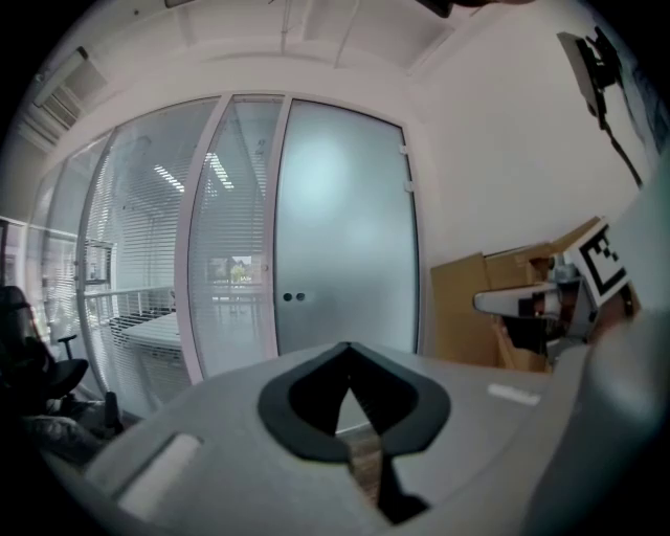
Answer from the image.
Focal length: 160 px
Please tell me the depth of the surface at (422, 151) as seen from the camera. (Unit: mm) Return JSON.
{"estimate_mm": 1011}
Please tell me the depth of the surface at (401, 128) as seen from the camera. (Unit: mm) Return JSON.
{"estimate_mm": 975}
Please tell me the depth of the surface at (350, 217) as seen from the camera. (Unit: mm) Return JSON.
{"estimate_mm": 835}
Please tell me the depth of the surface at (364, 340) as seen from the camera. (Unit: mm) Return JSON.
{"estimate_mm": 833}
